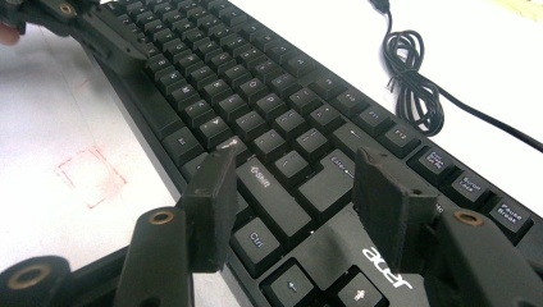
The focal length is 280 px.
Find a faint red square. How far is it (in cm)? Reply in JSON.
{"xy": [87, 173], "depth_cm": 16.9}
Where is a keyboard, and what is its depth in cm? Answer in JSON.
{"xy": [228, 88], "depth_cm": 18.2}
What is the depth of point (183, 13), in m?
0.246
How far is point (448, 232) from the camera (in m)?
0.062
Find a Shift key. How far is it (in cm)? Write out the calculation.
Location: (282, 214)
Edge pixels: (242, 166), (303, 239)
Apparent size = sqrt((303 - 242)^2 + (239 - 166)^2) = 95 px
Physical size: about 4.8 cm
Depth = focal length * physical size / apparent size = 280 * 4.8 / 95 = 14.1 cm
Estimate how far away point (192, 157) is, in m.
0.154
